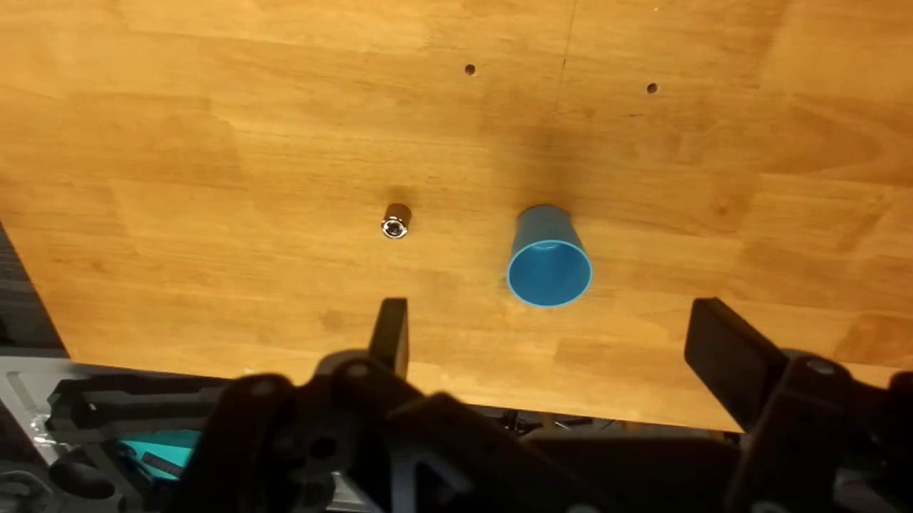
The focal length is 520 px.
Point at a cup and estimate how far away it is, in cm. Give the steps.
Position in the image: (550, 268)
Endpoints: (543, 307), (562, 210)
Size in pixels = √((562 − 543)² + (307 − 210)²) = 99 px
Actual size ≈ 9.8 cm
Depth = focal length × actual size / size in pixels = 520 × 9.8 / 99 = 51.5 cm
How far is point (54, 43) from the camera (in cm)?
48.5
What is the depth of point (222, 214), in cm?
57.5
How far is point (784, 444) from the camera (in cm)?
8.4
